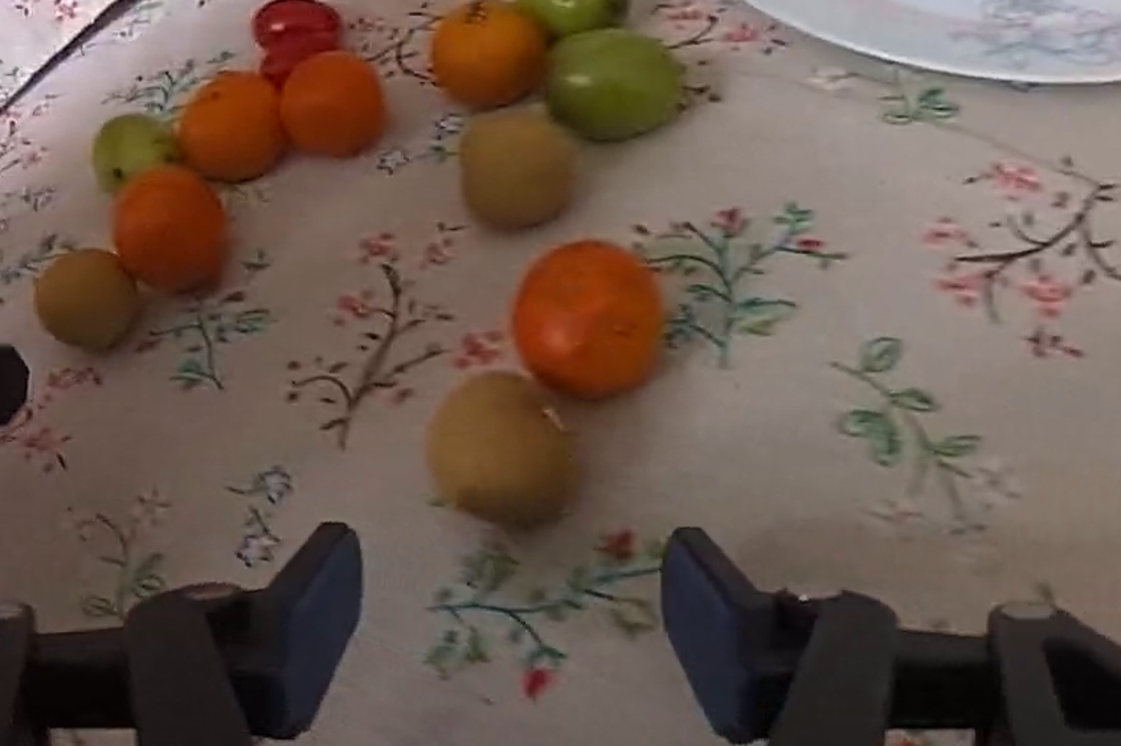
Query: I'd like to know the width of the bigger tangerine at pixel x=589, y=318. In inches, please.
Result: Approximately 1.2 in.
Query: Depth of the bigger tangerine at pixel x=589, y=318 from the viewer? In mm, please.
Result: I'd say 190 mm.
